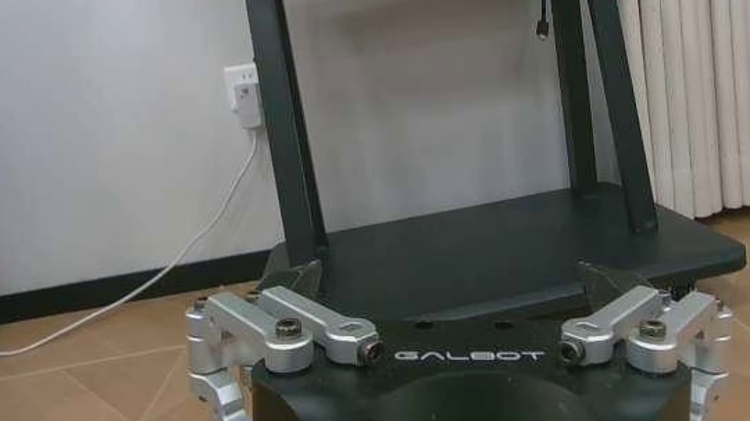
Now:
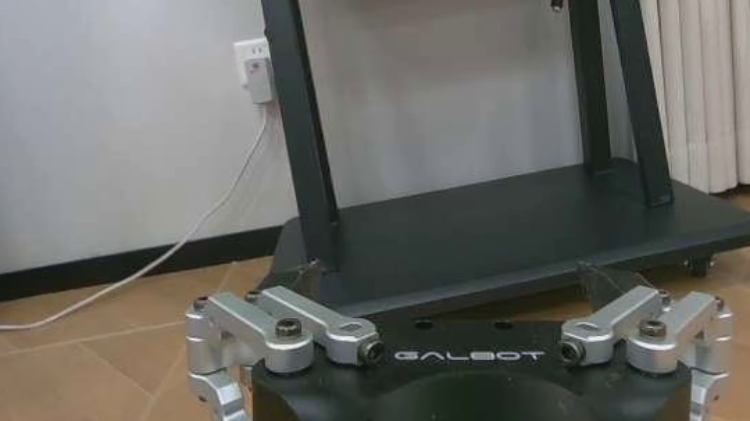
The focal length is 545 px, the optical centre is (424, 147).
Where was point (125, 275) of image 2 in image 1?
[113, 300]
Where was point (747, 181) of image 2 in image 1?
[732, 205]
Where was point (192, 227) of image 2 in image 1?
[180, 250]
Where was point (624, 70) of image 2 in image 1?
[607, 97]
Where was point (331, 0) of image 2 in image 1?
[321, 27]
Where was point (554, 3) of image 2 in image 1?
[540, 31]
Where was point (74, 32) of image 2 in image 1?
[65, 57]
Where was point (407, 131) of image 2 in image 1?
[396, 155]
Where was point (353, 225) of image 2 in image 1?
[342, 249]
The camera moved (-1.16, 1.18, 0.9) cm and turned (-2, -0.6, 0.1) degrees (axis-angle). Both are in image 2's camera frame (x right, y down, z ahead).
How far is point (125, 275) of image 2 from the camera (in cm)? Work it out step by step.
Same point in image 1: (113, 300)
Lens distortion: small
With the camera's turn undone = (113, 300) rotated by (2, 0.6, -0.1) degrees = (124, 279)
Disparity in y = 279 - 275 = 4 px, too small to triangulate
Depth ≈ 109.1 cm
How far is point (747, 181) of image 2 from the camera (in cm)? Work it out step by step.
Same point in image 1: (732, 205)
Lens distortion: small
With the camera's turn undone = (732, 205) rotated by (2, 0.6, -0.1) degrees = (739, 186)
Disparity in x = 739 - 747 = -8 px, too small to triangulate
Depth ≈ 102.0 cm
